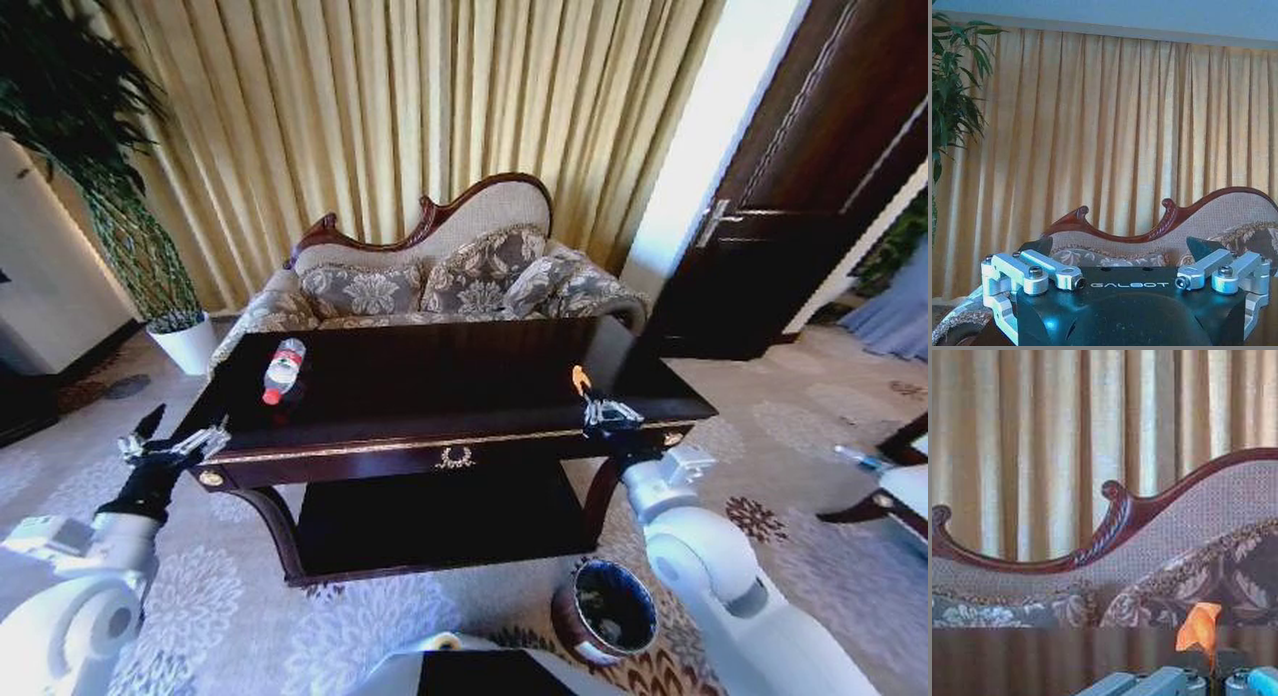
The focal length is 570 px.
Guess how far pixel 1220,541 is from the lens. (Unit: feet) approx. 5.2 feet
How much distance separates the camera from pixel 1059,426? (Unit: feet) approx. 7.8 feet
Please tell me the depth of pixel 1201,419 as seen from the camera. (Unit: feet) approx. 7.8 feet
Estimate depth: pixel 937,363. (Unit: feet) approx. 7.9 feet
How much distance separates the camera from pixel 1055,533? (Unit: feet) approx. 8.0 feet
what is distance of pixel 1230,438 to the camera
(Unit: feet) approx. 7.7 feet
